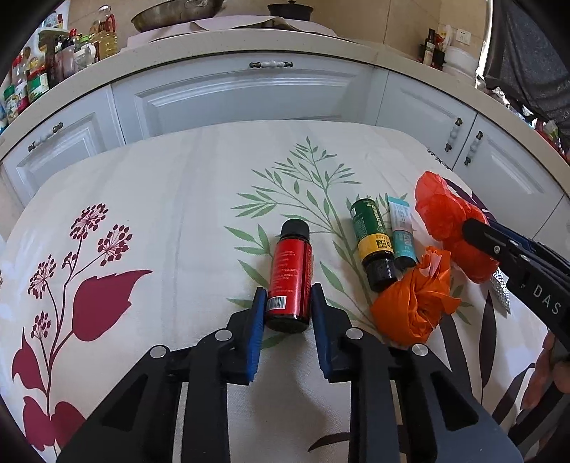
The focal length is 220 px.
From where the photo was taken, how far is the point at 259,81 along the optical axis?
0.45 metres

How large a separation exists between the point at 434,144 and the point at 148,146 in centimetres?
72.7

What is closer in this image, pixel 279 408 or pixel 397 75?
pixel 279 408

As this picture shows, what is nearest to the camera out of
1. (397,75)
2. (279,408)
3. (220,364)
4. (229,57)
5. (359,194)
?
(220,364)

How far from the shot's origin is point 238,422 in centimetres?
7.9

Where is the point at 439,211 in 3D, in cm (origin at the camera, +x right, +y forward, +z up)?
(11.0, 13.1, 2.0)

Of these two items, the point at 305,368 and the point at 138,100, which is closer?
the point at 305,368

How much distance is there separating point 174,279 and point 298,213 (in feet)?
0.35

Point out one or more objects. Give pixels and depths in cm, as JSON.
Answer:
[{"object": "green bottle", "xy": [370, 232], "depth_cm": 14.2}, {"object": "small red bottle", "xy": [290, 270], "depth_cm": 11.4}, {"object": "crumpled orange bag", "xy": [416, 303], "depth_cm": 9.5}, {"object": "teal tube", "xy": [402, 232], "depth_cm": 15.6}, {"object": "floral tablecloth", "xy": [177, 213], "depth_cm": 16.7}]

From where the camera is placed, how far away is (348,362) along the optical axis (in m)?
0.07

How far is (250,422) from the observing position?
80mm

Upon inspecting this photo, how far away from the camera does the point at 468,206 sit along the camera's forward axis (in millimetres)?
123

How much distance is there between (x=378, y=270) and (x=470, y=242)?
0.08m

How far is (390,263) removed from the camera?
0.419ft

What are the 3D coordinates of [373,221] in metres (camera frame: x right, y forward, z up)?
(0.060, 0.146, 0.012)

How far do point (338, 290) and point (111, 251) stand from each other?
0.18 metres

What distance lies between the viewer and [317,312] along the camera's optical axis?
0.09m

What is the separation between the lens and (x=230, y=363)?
6.5 cm
